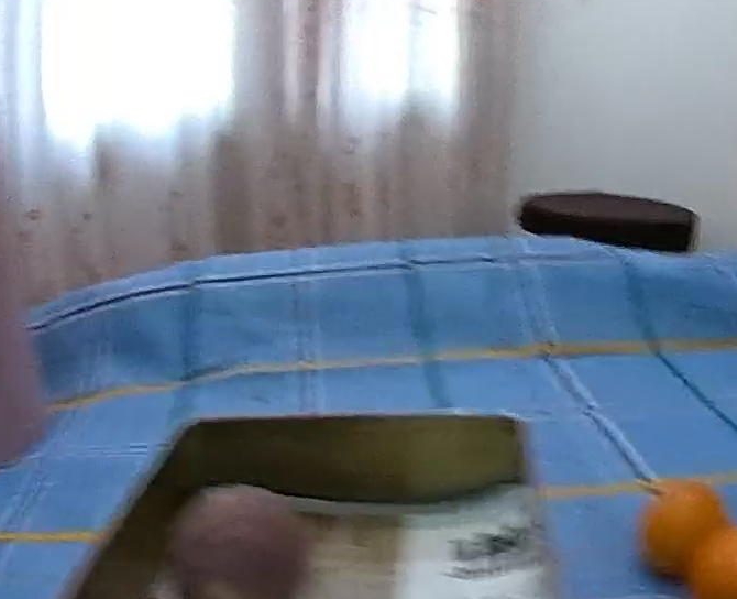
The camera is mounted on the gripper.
Quick one: depth of pixel 169,87? [m] Number only.
=> 1.28
I'd like the distance from the camera to pixel 79,209. [m] Number only.
=> 1.13
From the camera's point of view, which is nearer: pixel 684,112 or pixel 628,323?
=> pixel 628,323
please estimate depth for pixel 564,41
[m] Number only.
=> 2.49
What depth does the camera see pixel 736,228 at? [m] Number only.
=> 2.33
Measure the straight-line distance from pixel 564,41 to pixel 169,87. [m] Number only.
=> 1.76
Distance of pixel 140,303 from the lens? [m] Number only.
=> 0.47
Using depth, how far is pixel 628,323 from pixel 79,209? [m] Number only.
=> 1.00
